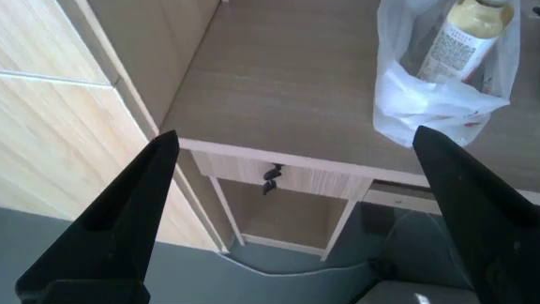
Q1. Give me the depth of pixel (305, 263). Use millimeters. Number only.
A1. 1046

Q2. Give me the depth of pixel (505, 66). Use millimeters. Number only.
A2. 412

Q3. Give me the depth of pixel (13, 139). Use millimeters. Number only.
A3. 521

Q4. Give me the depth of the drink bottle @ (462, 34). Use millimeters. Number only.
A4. 380

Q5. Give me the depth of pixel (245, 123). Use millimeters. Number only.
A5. 461

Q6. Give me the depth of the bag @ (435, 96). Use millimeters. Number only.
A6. 371

